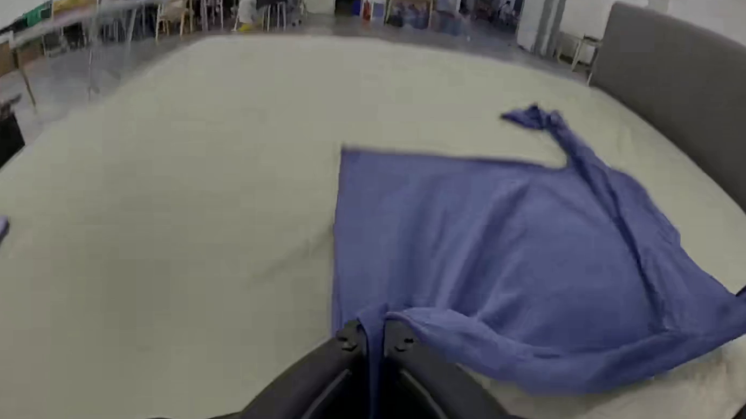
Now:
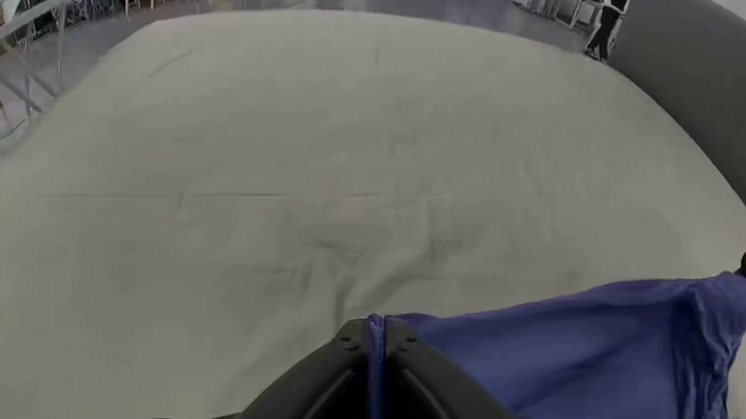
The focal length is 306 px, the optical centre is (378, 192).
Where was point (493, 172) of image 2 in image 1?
[474, 121]
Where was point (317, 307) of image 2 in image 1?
[362, 159]
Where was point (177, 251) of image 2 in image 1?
[268, 136]
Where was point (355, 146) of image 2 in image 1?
[382, 103]
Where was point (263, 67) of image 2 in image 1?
[312, 65]
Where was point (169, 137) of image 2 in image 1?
[251, 93]
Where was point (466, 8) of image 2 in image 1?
[472, 51]
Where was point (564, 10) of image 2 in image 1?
[566, 51]
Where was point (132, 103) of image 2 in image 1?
[212, 77]
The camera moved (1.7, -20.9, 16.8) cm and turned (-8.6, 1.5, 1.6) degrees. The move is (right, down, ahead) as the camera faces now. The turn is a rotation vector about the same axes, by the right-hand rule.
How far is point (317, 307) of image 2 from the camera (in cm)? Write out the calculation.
Same point in image 1: (362, 159)
Lens distortion: small
Corrected for the turn = (362, 159) rotated by (8.6, -1.5, -1.6) degrees = (352, 112)
Disparity in y = 112 - 307 = -195 px
Pixels from centre = 112 - 192 = -80 px
Depth = (focal length × move down - pixels from centre × move ahead) / disparity = (306 × (-20.9) - (-80) × 16.8) / (-195) = (-6395.4 - (-1344)) / (-195) = -5051.4 / (-195) = 25.9 cm
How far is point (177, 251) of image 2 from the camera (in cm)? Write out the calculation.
Same point in image 1: (268, 136)
Lens distortion: too large to triangulate
Estimated depth ≈ 26.5 cm
